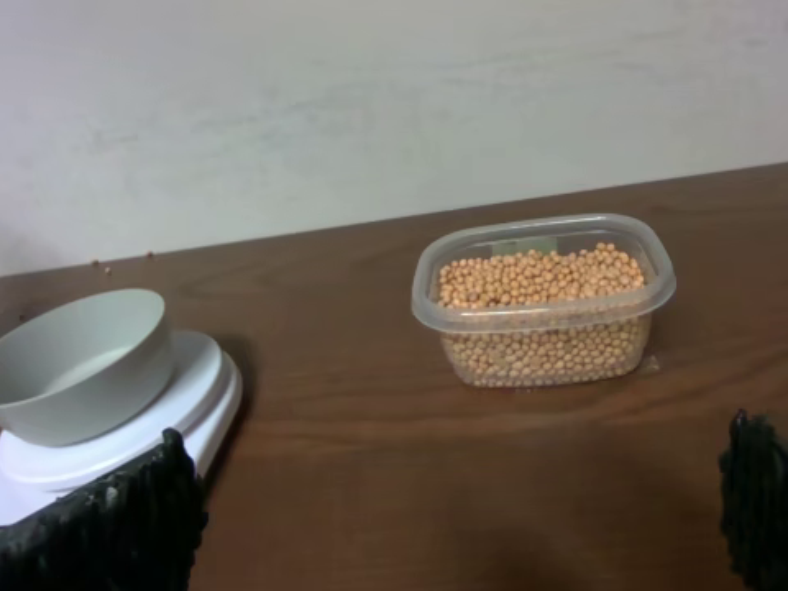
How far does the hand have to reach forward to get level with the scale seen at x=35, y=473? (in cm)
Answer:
16.2 cm from the fingertips.
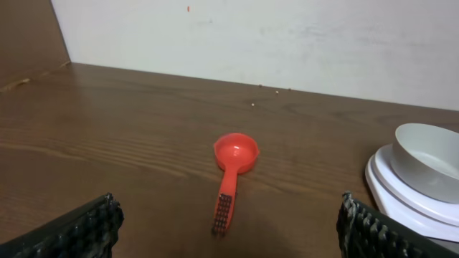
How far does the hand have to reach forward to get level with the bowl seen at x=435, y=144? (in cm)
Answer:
21.9 cm from the fingertips.
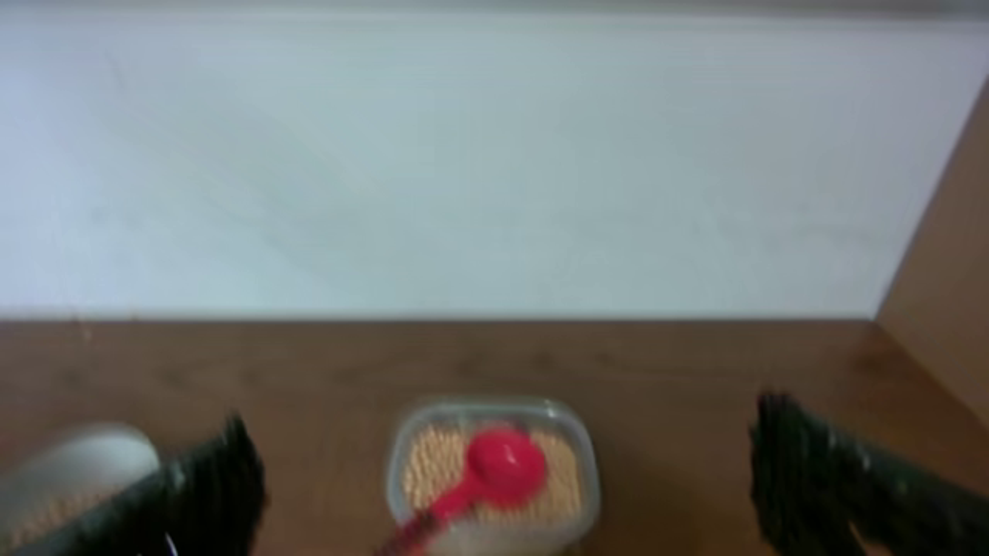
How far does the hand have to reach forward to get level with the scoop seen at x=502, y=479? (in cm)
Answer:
21.3 cm from the fingertips.
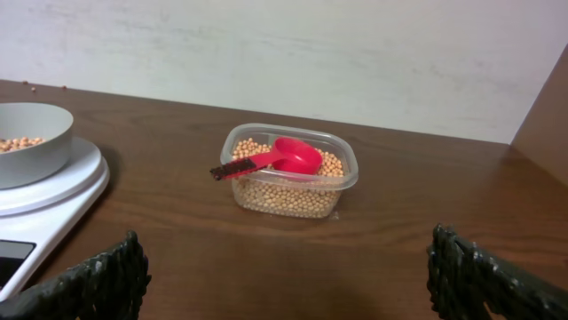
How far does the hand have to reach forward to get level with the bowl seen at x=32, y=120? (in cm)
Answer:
24.3 cm from the fingertips.
